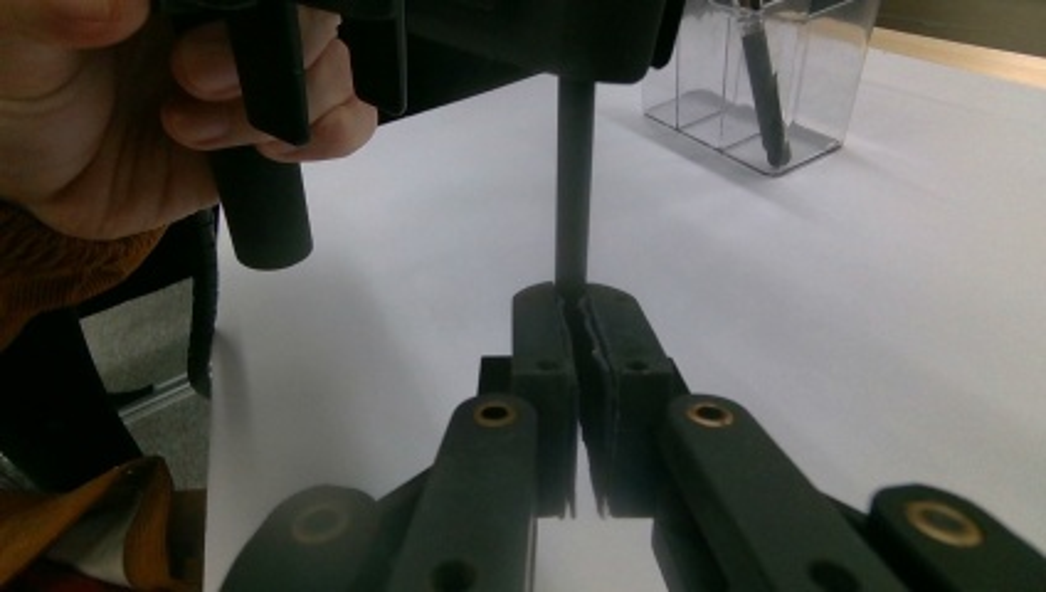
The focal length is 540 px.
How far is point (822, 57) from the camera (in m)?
0.27
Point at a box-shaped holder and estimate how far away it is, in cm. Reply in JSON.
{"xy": [753, 90], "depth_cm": 28.8}
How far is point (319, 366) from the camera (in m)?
0.26
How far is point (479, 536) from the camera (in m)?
0.05
